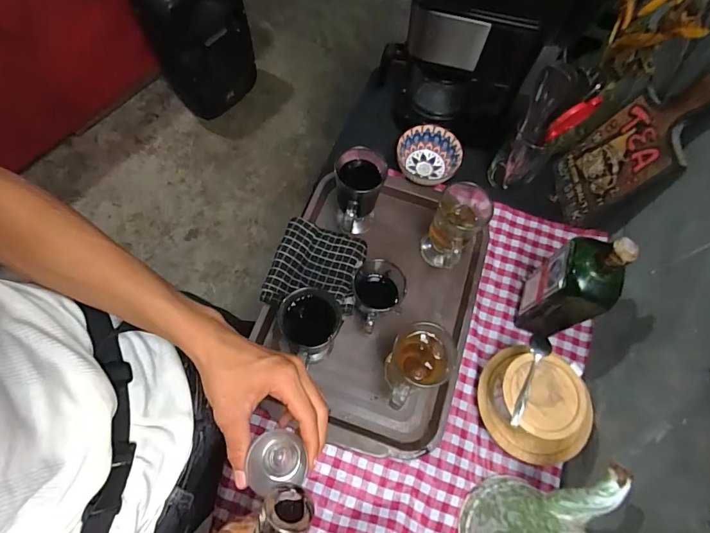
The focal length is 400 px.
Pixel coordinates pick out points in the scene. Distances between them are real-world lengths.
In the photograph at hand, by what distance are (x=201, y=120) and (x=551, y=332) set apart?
1414mm

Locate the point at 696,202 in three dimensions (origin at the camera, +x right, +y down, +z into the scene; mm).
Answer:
(416, -78, 489)

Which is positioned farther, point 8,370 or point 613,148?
point 613,148

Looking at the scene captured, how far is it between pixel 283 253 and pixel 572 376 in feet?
1.40

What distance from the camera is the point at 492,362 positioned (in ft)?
1.89

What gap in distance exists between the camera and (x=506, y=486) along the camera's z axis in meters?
0.51

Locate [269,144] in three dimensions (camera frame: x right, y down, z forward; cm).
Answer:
(-31.7, -45.6, 150.1)

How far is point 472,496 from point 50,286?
20.89 inches

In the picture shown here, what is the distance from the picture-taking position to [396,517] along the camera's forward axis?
510 mm

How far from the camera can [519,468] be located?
0.55m

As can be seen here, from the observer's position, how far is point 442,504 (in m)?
0.53

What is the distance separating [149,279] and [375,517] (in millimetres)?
404

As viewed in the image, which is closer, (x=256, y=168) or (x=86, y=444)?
(x=86, y=444)

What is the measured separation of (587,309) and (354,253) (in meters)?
0.33

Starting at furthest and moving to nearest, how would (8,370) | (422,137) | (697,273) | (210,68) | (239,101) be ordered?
(239,101) > (210,68) > (422,137) > (697,273) > (8,370)

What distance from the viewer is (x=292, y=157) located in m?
1.50

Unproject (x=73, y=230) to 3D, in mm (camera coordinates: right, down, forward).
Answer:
(-226, -29, 324)

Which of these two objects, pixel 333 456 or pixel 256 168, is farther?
pixel 256 168

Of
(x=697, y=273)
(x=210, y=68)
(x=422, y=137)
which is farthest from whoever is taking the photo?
(x=210, y=68)

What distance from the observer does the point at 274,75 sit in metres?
1.60

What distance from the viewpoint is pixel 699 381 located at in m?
0.41

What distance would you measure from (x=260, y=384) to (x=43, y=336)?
175 mm

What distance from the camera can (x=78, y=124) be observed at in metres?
1.33
